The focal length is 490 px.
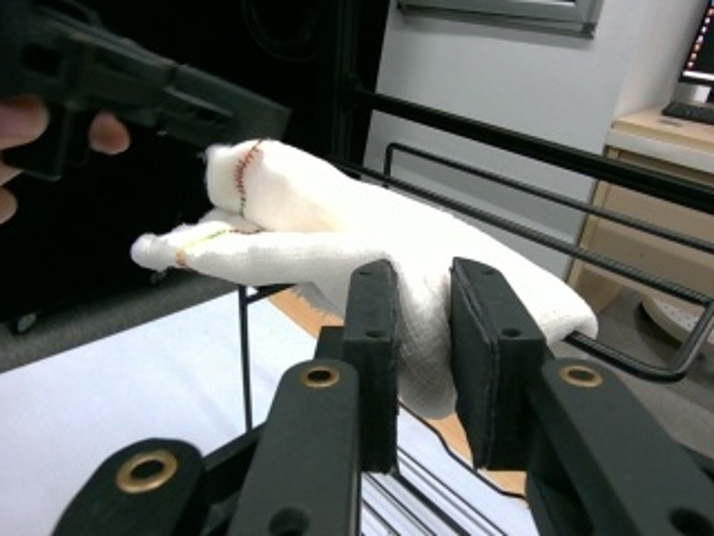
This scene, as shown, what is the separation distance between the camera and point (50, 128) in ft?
0.50

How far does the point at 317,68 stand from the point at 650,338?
4.653 ft

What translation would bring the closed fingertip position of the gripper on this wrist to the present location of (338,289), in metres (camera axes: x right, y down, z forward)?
(-0.019, -0.001, 0.014)

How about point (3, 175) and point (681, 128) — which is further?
point (681, 128)

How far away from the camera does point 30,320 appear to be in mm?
1468

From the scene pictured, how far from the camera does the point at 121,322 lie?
5.127 ft

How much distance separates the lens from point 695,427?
1.28 metres

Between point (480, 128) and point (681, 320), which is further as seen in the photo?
point (681, 320)

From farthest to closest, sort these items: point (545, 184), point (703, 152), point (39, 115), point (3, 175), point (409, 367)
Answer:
point (545, 184), point (703, 152), point (3, 175), point (39, 115), point (409, 367)

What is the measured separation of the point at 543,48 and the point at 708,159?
0.49 metres

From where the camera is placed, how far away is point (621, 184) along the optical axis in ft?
2.99

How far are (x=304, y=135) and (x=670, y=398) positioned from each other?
1.40 m

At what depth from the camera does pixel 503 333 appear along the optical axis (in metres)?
0.07

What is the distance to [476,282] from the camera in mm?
92

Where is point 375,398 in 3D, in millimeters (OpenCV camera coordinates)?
(3, 20, 73)

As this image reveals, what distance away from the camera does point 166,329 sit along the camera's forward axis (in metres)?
0.54

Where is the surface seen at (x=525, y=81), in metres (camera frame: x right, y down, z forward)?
(0.459, -0.508, 1.294)

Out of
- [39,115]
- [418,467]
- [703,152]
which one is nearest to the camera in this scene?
[39,115]

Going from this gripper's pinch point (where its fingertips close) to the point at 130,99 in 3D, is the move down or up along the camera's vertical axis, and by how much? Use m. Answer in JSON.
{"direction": "up", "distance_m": 0.058}

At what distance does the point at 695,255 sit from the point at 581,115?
0.45 metres

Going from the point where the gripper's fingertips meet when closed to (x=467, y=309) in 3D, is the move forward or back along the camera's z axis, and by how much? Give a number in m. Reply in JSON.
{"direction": "back", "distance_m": 0.027}

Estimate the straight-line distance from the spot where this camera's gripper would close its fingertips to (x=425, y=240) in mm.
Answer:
15

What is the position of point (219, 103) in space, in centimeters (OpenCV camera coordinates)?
(-4.7, -5.6, 16.8)

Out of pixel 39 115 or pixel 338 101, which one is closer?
pixel 39 115

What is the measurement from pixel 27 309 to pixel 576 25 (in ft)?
5.56

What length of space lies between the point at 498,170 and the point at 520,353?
1468 millimetres

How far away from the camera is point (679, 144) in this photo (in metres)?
1.07
